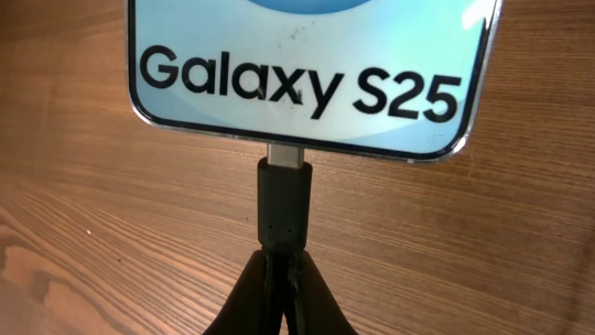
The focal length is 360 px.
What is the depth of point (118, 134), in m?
0.446
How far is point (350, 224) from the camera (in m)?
0.290
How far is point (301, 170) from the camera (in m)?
0.084
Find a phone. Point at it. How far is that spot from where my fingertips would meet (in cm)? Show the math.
Where the fingertips would meet: pixel (281, 266), depth ~ 9.5 cm
Phone: pixel (311, 39), depth ~ 6.9 cm
Forward = object depth - fingertip depth = 6.9 - 9.5 = -2.6 cm
Right of the fingertips ~ 0.6 cm
Down from the fingertips ~ -5.3 cm
Total distance = sqrt(forward**2 + right**2 + down**2) = sqrt((-2.6)**2 + 0.6**2 + (-5.3)**2) = 5.9 cm
